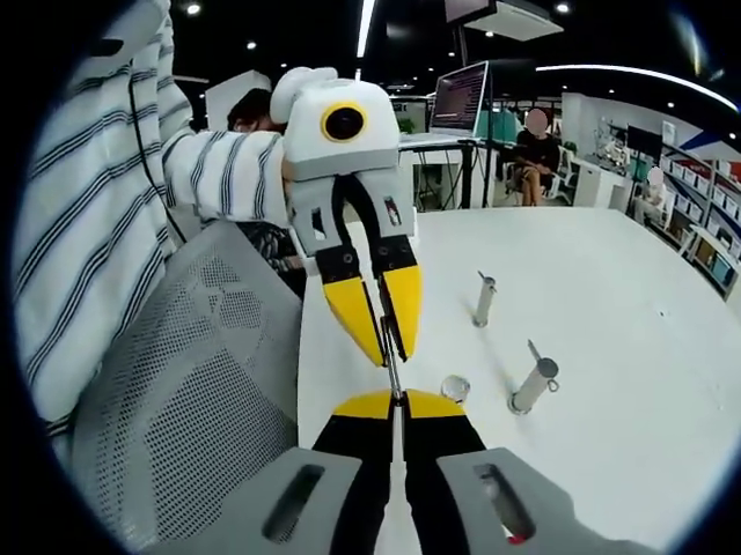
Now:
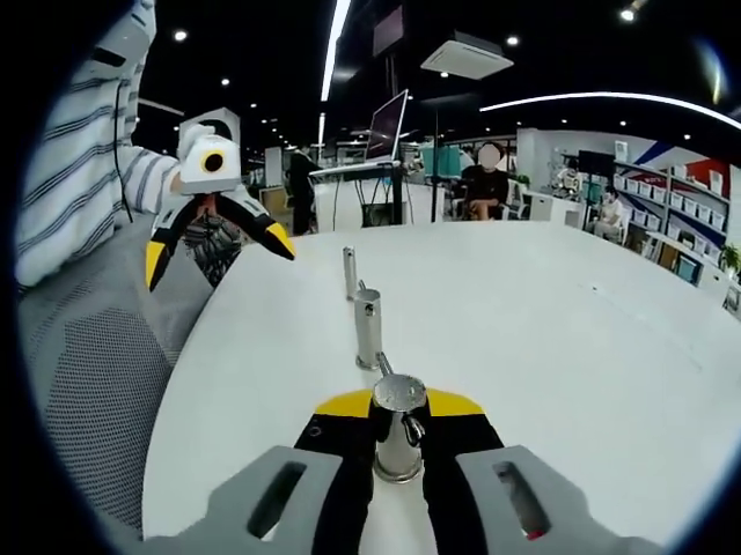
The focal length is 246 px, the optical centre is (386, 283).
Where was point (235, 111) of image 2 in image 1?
[265, 73]
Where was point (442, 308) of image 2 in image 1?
[557, 338]
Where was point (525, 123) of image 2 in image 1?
[571, 87]
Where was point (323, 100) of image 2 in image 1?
[359, 56]
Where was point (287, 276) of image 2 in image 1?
hidden
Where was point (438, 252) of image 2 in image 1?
[533, 256]
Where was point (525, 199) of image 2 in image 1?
[572, 167]
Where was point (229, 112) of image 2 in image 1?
[259, 74]
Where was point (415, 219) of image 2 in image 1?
hidden
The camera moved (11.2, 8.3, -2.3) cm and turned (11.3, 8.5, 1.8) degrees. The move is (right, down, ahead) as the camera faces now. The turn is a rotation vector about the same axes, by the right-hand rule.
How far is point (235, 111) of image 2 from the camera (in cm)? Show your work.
In image 1: (265, 73)
Lens distortion: too large to triangulate
Estimated depth ~ 314.9 cm
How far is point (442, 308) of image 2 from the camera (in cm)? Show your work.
In image 1: (557, 338)
Lens distortion: too large to triangulate
Estimated depth ~ 27.9 cm
